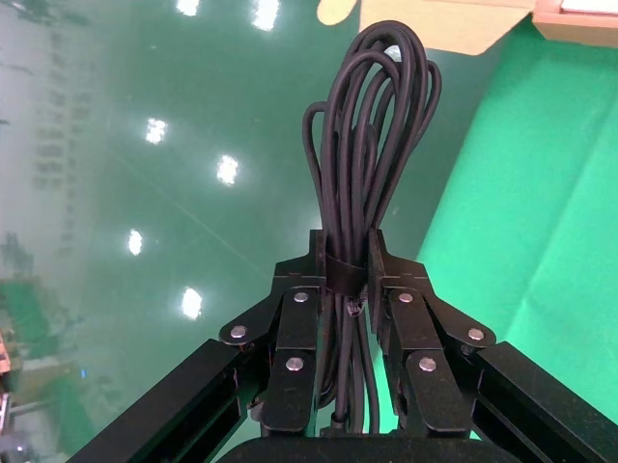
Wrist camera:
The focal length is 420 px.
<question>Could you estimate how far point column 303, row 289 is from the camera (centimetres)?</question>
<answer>12.7 cm.</answer>
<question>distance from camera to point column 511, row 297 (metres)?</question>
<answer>0.362 m.</answer>
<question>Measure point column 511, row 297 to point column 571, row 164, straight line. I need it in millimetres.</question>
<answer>122 mm.</answer>
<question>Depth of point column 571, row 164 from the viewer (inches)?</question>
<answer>13.0 in.</answer>
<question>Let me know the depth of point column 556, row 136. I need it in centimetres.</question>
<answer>33.5 cm.</answer>
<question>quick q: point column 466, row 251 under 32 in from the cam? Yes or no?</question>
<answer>Yes.</answer>
